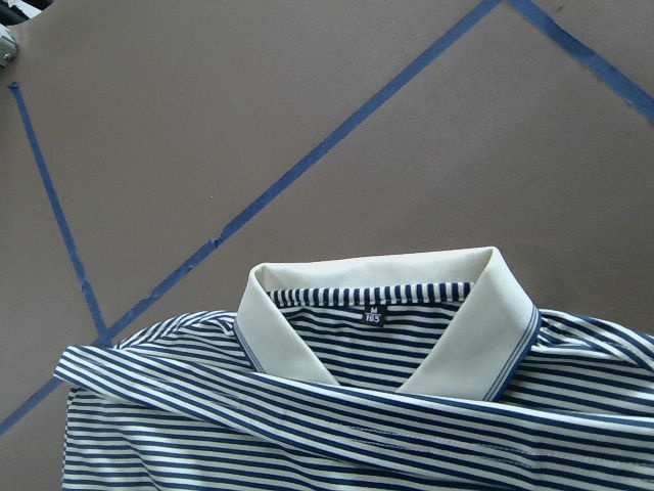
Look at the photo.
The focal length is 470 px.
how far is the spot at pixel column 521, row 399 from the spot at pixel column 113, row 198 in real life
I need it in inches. 14.1 in.
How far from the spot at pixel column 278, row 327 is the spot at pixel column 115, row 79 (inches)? 13.2 in.
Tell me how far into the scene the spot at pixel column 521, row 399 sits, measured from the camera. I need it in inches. 9.1 in.
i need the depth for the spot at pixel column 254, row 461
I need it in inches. 9.8 in.
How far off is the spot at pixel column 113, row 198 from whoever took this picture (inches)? 16.4 in.
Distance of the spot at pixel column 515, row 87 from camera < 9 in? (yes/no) No.
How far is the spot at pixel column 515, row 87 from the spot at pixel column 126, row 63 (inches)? 14.2 in.
